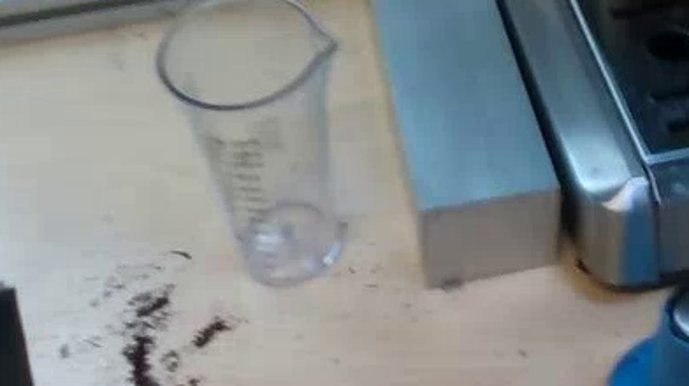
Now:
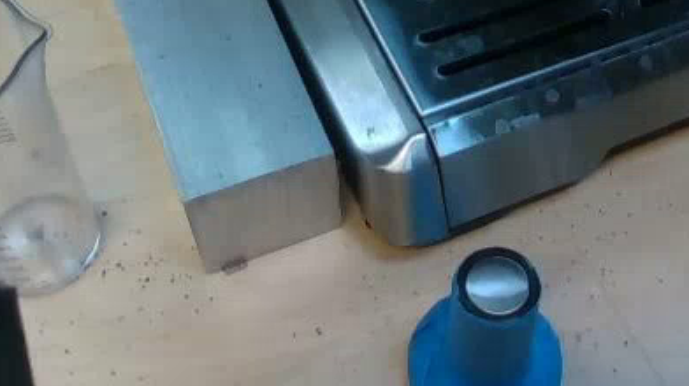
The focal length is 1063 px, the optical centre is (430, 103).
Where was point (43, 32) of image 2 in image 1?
[333, 43]
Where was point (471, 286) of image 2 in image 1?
[680, 314]
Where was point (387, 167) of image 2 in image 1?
[607, 205]
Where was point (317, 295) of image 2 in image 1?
[526, 323]
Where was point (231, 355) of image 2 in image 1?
[442, 362]
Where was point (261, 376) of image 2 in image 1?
[467, 385]
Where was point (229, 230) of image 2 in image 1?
[455, 247]
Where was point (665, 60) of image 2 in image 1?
out of view
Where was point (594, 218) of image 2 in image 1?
out of view
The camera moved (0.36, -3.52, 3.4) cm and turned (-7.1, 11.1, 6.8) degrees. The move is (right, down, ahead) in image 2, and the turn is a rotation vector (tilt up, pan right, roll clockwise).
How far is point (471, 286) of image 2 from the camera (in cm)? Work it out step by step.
In image 1: (680, 314)
Lens distortion: small
Corrected for the turn = (680, 314) rotated by (7.1, -11.1, -6.8) degrees = (482, 158)
Shift in y = 158 - 286 = -128 px
Pixels from centre = 158 - 103 = 55 px
Depth = (focal length * move down - pixels from centre * move ahead) / shift = (1063 * (-3.52) - 55 * 3.4) / (-128) = (-3741.76 - 187) / (-128) = -3928.76 / (-128) = 30.7 cm
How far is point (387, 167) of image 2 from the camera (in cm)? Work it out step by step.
In image 1: (607, 205)
Lens distortion: small
Corrected for the turn = (607, 205) rotated by (7.1, -11.1, -6.8) degrees = (402, 63)
Shift in y = 63 - 167 = -104 px
Pixels from centre = 63 - 103 = -40 px
Depth = (focal length * move down - pixels from centre * move ahead) / shift = (1063 * (-3.52) - (-40) * 3.4) / (-104) = (-3741.76 - (-136)) / (-104) = -3605.76 / (-104) = 34.7 cm
